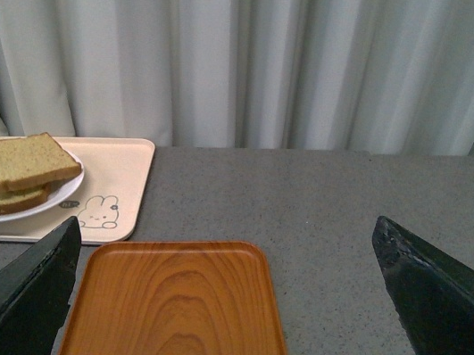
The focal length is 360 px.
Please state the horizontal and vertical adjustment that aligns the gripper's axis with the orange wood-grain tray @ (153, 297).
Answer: left 5.0 cm and down 27.7 cm
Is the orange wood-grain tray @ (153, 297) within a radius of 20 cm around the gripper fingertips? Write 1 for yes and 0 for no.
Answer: 0
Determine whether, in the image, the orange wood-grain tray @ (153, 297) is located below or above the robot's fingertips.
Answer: below
